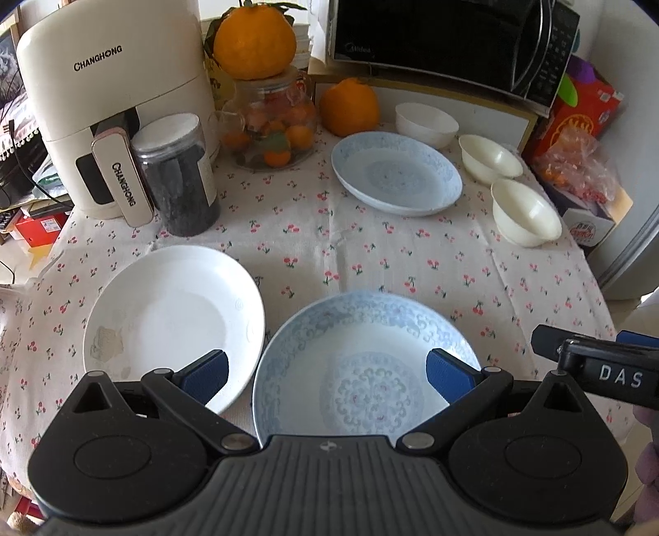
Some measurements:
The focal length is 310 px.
Input: Seen from the camera, which is farther off, point (389,75) or point (423,190)?
Output: Point (389,75)
Input: Estimate the real-world distance between point (374,247) and point (389,75).
Output: 37.9 cm
Input: What is the distance between the camera and point (474,335)?
Output: 26.8 cm
Input: What's the distance to point (452,320) from the camera position?
Output: 27.6 cm
Input: Range to point (564,267)?
Output: 33.2 cm
Input: How far apart, point to point, are point (474,335) and point (564,267)?
Output: 21.2 cm
Input: What distance separates point (374,247) from the camera?
Output: 32.3 cm
